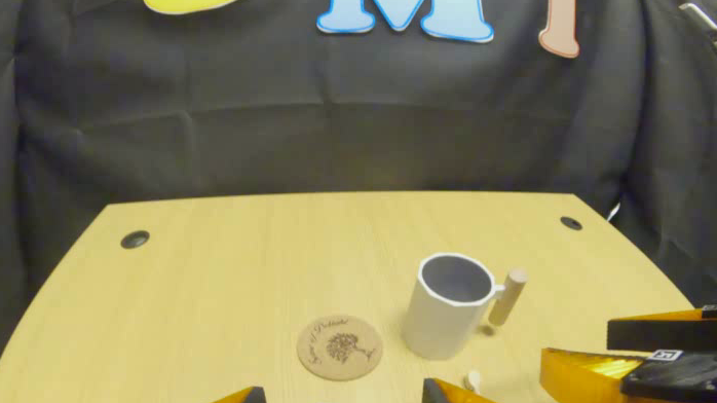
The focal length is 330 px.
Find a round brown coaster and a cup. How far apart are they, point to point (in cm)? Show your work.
Round brown coaster: at (337, 339), depth: about 38.2 cm
Cup: at (456, 288), depth: about 35.1 cm
Gap across the image: about 15.4 cm
Depth gap = 38.2 - 35.1 = 3.1 cm
Distance = sqrt(gap across the image^2 + depth gap^2) = sqrt(15.4^2 + 3.1^2) = 15.7 cm
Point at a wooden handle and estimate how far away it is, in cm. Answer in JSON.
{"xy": [516, 281], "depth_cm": 32.1}
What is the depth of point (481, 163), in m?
0.773
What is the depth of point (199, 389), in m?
0.311
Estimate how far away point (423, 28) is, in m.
0.558
